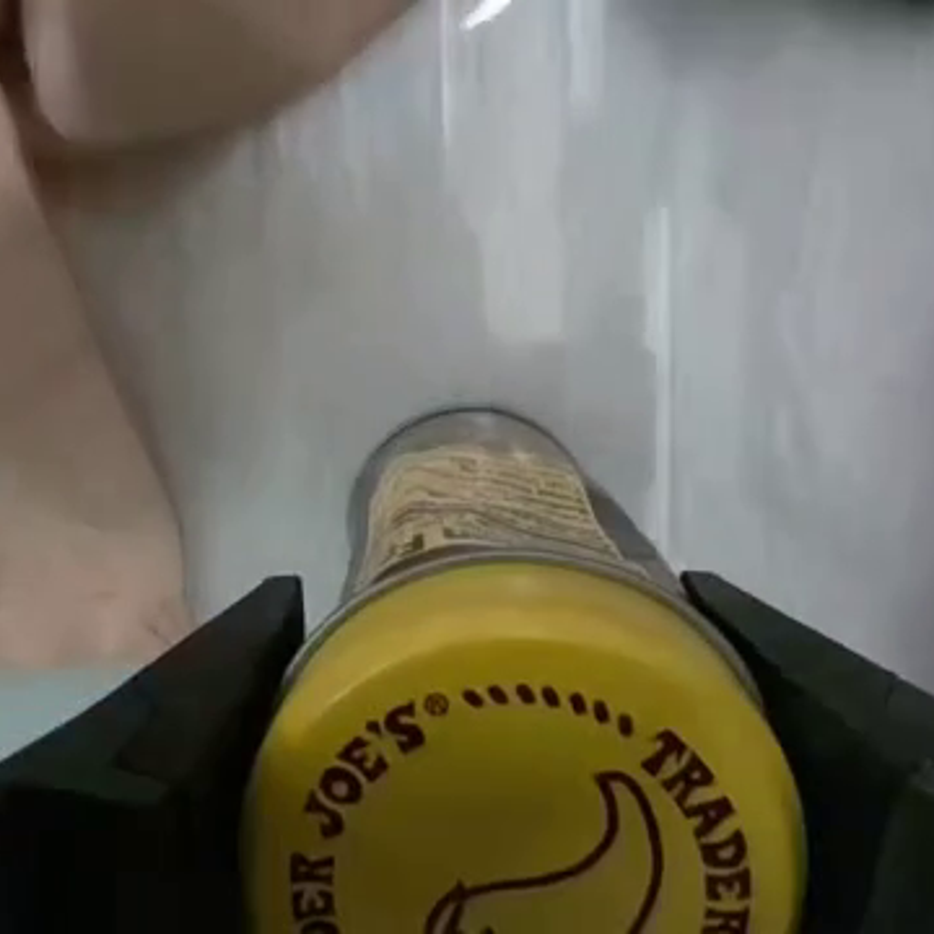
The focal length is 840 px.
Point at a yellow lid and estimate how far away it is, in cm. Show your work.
Location: (525, 782)
Edges: (263, 748), (779, 748)
Span in pixels = 779 - 263 = 516 px
Physical span ≈ 4.1 cm
Distance = focal length · physical span / span in pixels = 840 · 4.1 / 516 = 6.7 cm
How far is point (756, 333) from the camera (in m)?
0.17
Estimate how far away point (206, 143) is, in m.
0.16
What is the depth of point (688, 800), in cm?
6.5
